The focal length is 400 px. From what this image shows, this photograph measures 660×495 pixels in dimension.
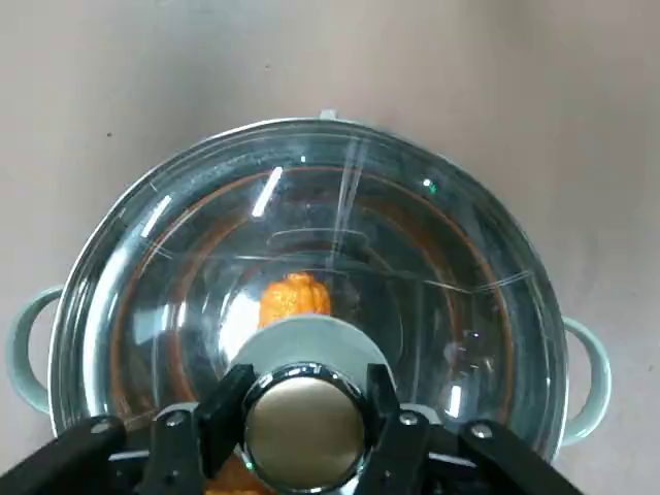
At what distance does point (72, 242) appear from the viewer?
32.0cm

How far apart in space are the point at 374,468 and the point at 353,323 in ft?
0.604

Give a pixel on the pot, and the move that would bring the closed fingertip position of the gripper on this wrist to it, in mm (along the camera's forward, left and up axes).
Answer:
[599,374], offset (44, -143, -11)

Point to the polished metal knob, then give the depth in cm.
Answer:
(304, 438), 12.3 cm

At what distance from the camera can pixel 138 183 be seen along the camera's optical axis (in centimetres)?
17.9

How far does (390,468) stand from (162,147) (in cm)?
31.2

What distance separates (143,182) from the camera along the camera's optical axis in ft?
0.590

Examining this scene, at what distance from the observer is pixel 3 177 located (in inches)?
12.62

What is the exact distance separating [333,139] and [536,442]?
170 millimetres

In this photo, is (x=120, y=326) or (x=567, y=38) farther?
(x=567, y=38)

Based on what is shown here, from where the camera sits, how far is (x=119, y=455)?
0.320 ft

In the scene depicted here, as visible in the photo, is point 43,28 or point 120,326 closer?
point 120,326

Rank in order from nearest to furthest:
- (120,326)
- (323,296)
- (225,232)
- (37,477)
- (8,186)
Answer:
1. (37,477)
2. (120,326)
3. (225,232)
4. (323,296)
5. (8,186)

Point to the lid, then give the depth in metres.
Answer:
(413,259), 0.230 metres

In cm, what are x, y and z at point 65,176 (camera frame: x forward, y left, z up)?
(32.1, 21.6, 6.2)

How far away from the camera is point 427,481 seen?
0.246ft

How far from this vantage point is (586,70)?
0.327 metres

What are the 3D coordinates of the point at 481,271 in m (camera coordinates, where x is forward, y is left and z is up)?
(0.199, -0.074, -0.009)

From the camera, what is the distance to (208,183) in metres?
0.195

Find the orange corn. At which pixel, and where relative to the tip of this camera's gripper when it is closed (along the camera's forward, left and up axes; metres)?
(294, 297), offset (0.079, 0.014, 0.025)

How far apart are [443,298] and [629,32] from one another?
29.6 centimetres
